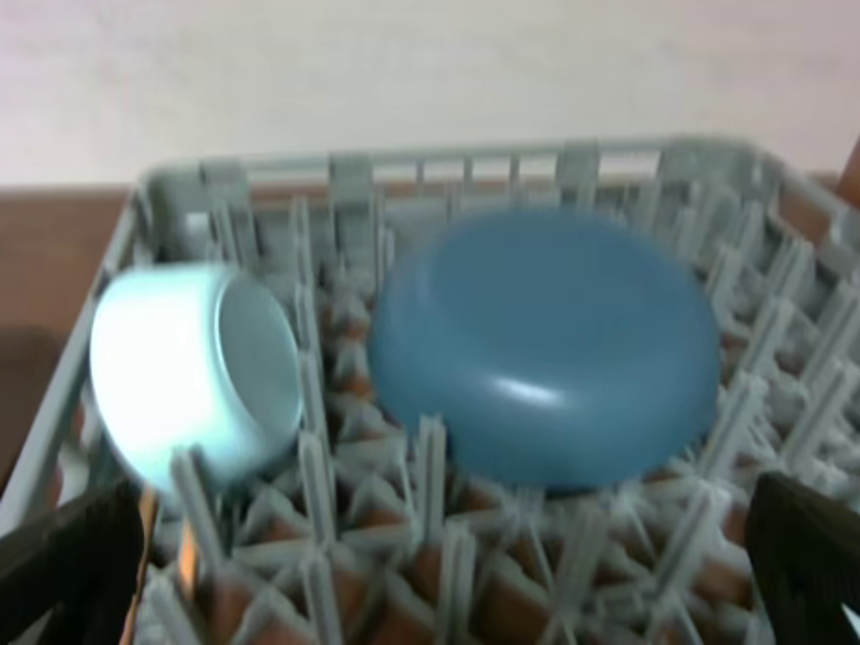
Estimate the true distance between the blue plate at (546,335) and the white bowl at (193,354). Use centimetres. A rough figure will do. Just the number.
16
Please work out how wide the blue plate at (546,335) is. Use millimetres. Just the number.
176
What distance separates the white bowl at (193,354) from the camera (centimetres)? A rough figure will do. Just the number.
25
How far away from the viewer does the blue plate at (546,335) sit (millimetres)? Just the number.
288
